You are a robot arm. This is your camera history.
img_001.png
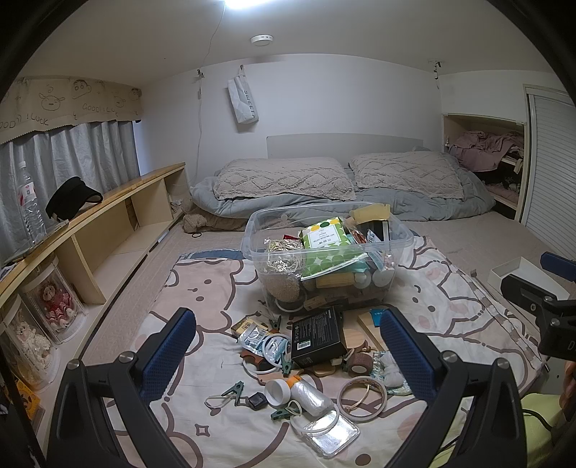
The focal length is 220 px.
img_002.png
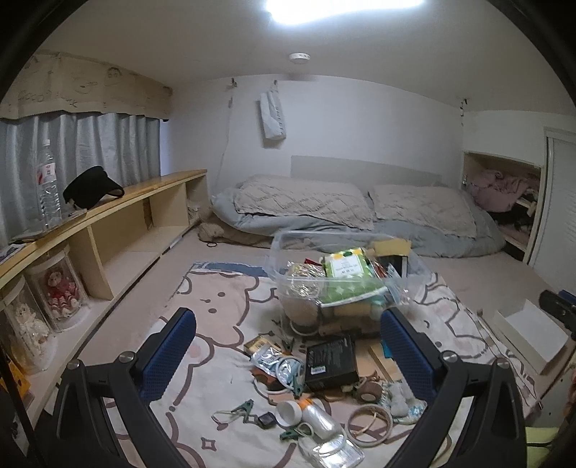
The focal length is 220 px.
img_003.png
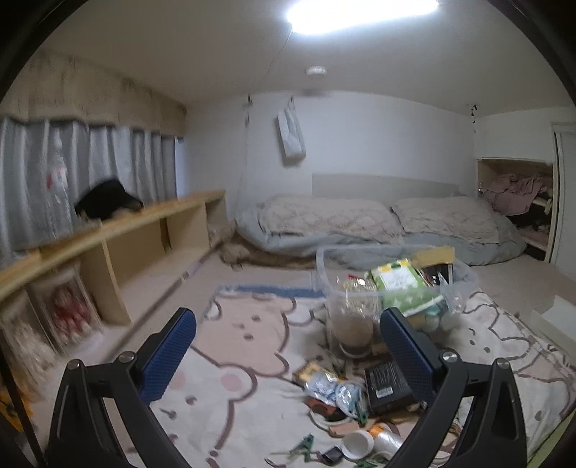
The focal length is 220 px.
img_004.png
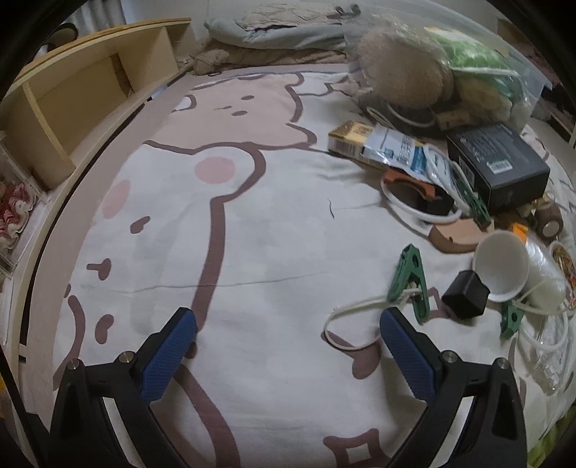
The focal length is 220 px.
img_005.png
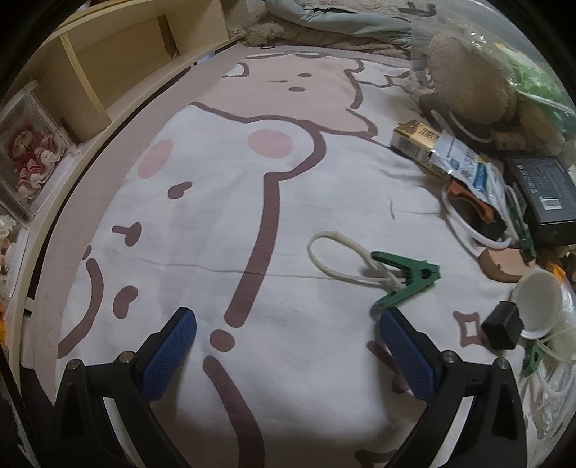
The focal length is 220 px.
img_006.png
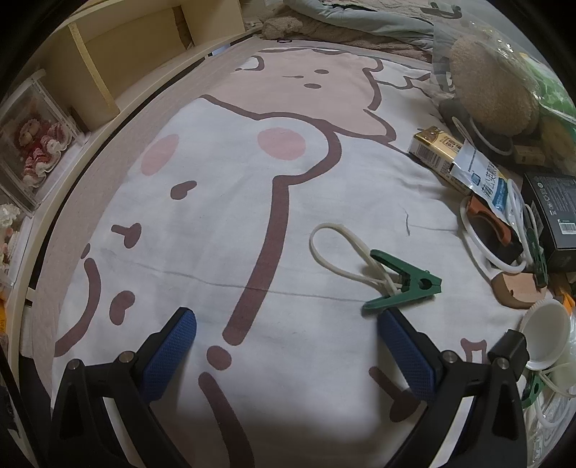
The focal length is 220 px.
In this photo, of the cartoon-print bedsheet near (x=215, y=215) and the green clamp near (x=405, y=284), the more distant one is the cartoon-print bedsheet.
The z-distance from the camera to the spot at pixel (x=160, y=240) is 5 in.
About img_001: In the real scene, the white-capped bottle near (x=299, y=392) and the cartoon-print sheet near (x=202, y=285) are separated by 18 in, point to point.
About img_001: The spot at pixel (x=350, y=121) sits 49 in from the camera.
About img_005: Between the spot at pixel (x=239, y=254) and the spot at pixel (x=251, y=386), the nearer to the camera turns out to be the spot at pixel (x=251, y=386).
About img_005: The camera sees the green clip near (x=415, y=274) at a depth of 4 in.
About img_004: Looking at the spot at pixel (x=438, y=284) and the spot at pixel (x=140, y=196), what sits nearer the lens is the spot at pixel (x=438, y=284).
